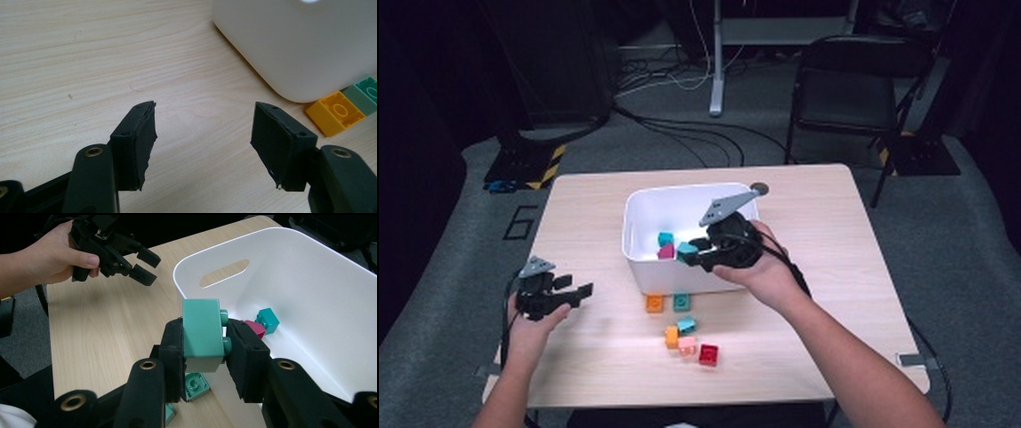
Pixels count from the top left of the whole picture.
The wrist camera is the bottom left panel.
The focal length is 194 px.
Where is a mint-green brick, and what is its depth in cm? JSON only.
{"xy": [202, 332], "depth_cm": 9.6}
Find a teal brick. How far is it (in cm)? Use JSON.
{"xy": [267, 321], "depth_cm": 29.7}
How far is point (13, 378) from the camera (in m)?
0.43
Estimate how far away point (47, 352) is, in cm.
98.8
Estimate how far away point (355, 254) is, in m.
1.38
